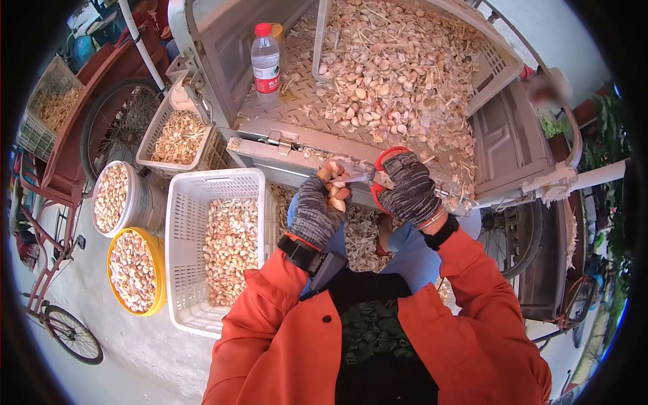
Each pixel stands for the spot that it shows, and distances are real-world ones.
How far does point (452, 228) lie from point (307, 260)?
0.240m

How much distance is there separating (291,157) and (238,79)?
267 mm

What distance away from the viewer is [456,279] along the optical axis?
0.281 meters

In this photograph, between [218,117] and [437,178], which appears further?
[437,178]

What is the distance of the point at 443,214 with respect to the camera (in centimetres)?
31.1

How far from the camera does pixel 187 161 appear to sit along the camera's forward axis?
717 millimetres

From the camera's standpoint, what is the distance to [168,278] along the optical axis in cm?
51.7

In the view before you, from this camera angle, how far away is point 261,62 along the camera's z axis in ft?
1.161

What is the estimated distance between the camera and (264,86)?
0.429 metres

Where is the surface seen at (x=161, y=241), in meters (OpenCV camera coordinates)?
(-0.612, 0.129, 0.592)

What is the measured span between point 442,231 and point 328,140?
1.088 ft

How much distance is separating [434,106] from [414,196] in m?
0.361

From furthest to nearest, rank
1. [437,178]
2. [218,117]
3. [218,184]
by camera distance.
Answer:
[218,184] > [437,178] > [218,117]

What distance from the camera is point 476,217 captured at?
2.704 ft

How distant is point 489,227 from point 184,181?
1.339 m

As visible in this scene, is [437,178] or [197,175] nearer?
[437,178]

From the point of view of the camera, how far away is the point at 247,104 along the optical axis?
483mm

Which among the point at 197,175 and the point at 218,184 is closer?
the point at 197,175

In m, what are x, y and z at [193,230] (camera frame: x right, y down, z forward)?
(-0.532, 0.098, 0.719)

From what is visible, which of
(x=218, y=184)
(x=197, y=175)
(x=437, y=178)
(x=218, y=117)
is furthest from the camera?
(x=218, y=184)

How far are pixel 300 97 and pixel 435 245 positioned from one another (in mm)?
486

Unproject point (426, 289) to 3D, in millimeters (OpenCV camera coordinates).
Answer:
(166, 134, 286)

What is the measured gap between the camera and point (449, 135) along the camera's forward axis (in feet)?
1.713
